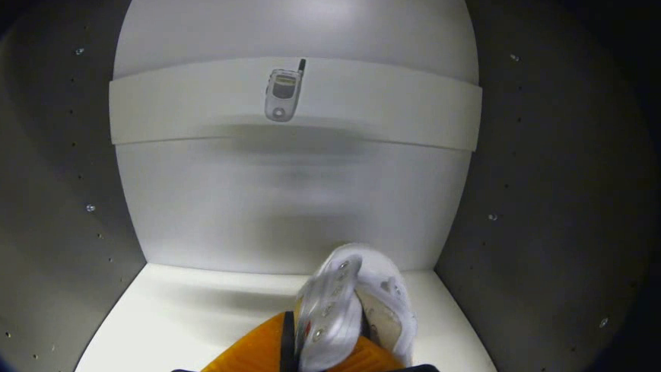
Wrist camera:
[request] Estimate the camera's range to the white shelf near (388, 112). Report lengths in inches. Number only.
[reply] 7.0
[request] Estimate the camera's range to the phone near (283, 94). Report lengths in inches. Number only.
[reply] 6.5
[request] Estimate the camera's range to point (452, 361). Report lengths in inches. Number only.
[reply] 4.7
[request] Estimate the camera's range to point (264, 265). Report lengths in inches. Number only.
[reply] 8.6
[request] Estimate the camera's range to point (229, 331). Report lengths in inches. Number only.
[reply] 5.6
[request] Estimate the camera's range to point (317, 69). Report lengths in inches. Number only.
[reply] 6.4
